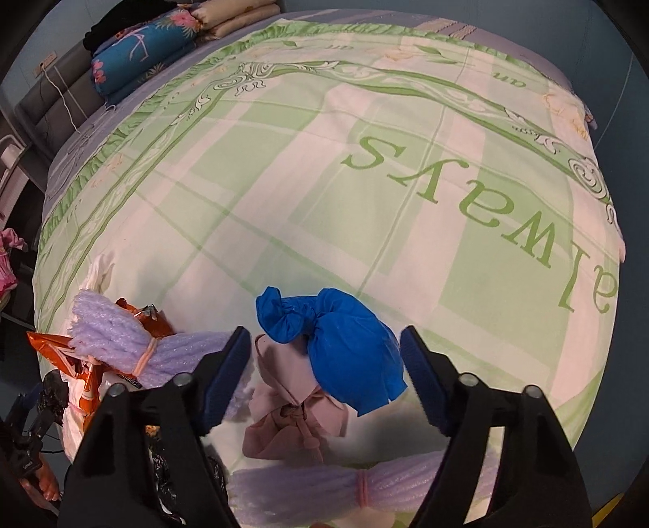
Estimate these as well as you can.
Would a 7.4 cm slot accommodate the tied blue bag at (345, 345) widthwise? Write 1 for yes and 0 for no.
1
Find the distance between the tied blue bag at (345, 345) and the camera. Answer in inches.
4.3
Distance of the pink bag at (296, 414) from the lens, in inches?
5.0
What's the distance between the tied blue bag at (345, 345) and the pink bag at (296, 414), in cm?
6.0
